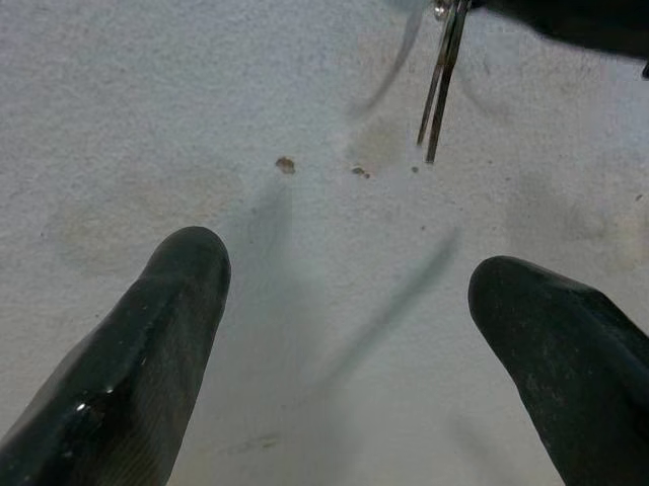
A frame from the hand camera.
Input: Checking: how far is the surface at column 254, row 272 from my camera right now in centimetres? A rough figure will do.
Output: 19
Input: If I'm looking through this camera, how far away is the surface at column 207, row 98 in centimetres? A rough figure will do.
Output: 15
Input: Taking depth into account, what's the distance between the surface at column 60, row 120 and the surface at column 622, row 406 in centimetres? A rough figure will do.
Output: 17
Input: depth check: the surface at column 434, row 467 beyond the surface at column 60, row 120? True or false?
Output: true
